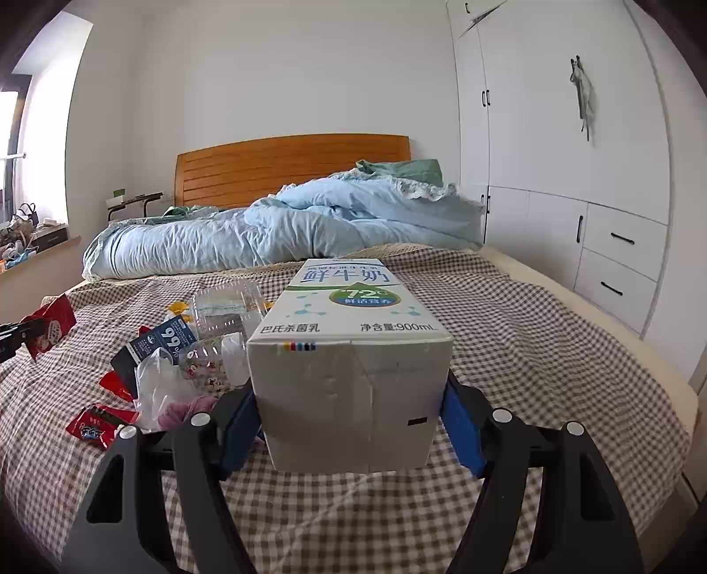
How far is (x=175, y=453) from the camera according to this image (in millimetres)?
53

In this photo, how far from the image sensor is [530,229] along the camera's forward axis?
1201 millimetres

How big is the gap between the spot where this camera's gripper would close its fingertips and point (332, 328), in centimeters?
4.3

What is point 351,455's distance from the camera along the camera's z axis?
10.0 cm

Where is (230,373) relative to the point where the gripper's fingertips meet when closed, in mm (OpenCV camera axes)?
(-149, 62, 171)

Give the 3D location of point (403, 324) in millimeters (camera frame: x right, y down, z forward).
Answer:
(19, 12, 100)

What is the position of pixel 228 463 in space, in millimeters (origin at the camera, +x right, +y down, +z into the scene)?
(-35, 49, 61)

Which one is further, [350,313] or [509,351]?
[509,351]

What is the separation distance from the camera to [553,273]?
3.475 feet

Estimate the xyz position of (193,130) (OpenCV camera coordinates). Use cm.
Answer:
(-121.2, -123.9, 154.9)

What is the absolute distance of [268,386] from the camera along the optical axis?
0.289 feet

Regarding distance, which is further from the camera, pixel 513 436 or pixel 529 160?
pixel 529 160

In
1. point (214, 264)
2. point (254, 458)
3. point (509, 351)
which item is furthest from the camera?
point (214, 264)

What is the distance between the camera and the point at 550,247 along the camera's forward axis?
3.487ft

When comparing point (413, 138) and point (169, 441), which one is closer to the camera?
point (169, 441)

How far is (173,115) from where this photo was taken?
57.42 inches

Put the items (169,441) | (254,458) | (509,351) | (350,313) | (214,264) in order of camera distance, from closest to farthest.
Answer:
(169,441) < (350,313) < (254,458) < (509,351) < (214,264)

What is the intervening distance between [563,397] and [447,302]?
1.036 feet

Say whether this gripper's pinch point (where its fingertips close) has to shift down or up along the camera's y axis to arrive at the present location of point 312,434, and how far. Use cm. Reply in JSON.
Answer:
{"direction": "down", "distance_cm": 1.8}

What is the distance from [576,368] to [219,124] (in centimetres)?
229.8

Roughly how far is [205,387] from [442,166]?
2.128 meters

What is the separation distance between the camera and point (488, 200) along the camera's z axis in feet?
5.221

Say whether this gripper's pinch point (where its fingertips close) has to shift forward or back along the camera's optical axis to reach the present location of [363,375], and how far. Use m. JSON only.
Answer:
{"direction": "back", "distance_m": 0.041}

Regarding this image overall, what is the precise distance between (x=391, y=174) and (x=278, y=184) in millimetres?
1215

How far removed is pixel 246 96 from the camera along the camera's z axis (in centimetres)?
152.4

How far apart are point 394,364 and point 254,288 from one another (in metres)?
0.377

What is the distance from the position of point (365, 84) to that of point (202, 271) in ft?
5.936
